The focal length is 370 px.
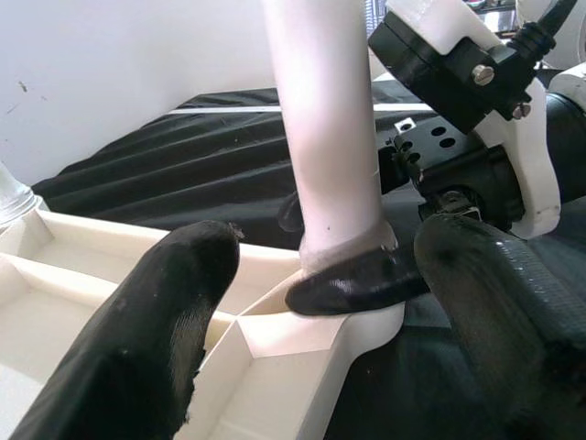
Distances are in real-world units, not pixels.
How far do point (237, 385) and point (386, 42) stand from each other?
0.180 metres

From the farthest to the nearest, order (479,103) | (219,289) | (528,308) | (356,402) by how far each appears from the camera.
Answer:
(356,402) → (479,103) → (219,289) → (528,308)

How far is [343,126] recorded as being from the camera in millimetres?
148

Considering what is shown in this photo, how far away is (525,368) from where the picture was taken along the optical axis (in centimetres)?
6.1

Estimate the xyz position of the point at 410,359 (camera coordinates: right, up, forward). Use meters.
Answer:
(0.067, -0.081, 0.219)

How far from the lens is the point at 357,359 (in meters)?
0.226

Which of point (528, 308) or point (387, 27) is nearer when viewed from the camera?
point (528, 308)

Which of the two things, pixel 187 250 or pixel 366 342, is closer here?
pixel 187 250

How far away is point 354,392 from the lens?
0.686 feet

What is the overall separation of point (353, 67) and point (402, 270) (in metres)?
0.077

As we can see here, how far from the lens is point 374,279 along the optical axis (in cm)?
13.8

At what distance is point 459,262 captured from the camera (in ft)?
0.257

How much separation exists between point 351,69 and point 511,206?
0.263 feet

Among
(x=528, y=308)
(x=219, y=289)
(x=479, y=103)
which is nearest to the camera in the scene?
(x=528, y=308)

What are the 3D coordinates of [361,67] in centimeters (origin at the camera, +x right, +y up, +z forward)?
(2.4, 5.8, 13.9)

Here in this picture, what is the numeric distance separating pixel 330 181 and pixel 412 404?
5.08 inches

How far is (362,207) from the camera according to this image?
164 millimetres

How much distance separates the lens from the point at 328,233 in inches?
6.72

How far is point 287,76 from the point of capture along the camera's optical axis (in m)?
0.147

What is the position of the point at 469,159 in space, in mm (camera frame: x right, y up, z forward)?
(66, 24, 143)

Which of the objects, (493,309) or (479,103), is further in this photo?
(479,103)

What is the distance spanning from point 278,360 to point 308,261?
66mm

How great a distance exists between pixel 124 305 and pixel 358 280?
0.095 m
